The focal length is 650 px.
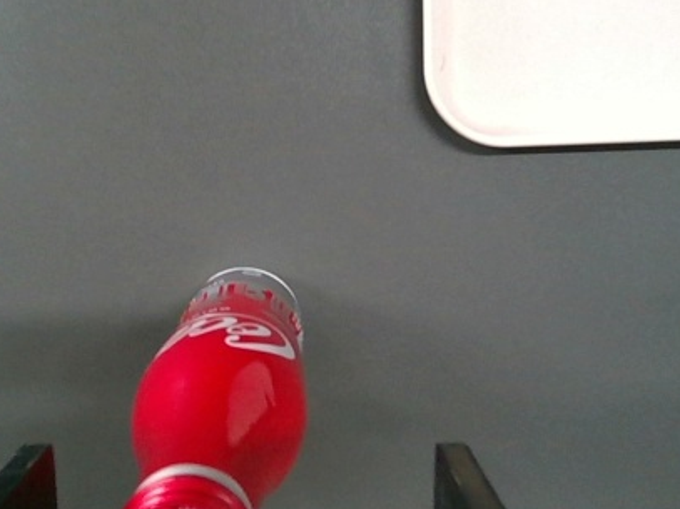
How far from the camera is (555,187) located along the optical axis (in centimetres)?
29.9

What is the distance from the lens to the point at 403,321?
30.2cm

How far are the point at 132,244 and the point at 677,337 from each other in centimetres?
25.6

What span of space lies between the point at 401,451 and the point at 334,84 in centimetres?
17.4

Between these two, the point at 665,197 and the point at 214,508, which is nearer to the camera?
the point at 214,508

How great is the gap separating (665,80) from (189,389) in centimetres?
25.3

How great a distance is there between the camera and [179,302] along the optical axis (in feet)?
0.95

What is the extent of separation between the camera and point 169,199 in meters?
0.28

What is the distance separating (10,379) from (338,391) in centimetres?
15.3

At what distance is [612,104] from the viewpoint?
0.969 feet

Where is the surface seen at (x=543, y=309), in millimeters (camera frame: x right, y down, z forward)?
(93, 25, 307)

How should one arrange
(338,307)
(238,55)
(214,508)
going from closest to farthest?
(214,508), (238,55), (338,307)

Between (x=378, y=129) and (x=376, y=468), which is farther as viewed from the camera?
(x=376, y=468)

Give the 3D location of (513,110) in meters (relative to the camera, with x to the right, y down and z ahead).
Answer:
(0.076, -0.064, 0.292)

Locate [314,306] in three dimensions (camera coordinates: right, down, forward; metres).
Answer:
(-0.012, 0.024, 0.297)

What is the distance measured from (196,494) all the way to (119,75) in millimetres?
208

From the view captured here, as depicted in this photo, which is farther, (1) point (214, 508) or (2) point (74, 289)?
(2) point (74, 289)

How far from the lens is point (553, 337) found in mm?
310

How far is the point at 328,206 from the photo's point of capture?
0.954ft

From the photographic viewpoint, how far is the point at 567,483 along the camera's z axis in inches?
12.64

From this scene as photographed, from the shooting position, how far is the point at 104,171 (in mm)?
279

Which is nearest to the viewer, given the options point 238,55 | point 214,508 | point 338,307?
point 214,508

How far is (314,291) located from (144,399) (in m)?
0.14
